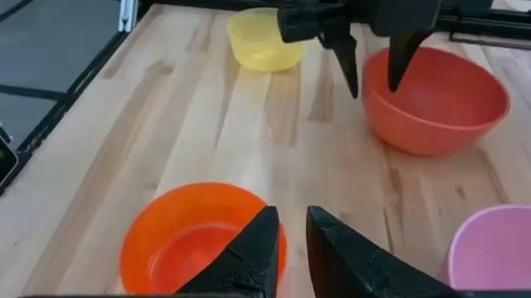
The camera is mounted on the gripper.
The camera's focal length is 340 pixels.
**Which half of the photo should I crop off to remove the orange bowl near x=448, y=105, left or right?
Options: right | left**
right

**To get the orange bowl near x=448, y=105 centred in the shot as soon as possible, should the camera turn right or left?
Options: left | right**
right

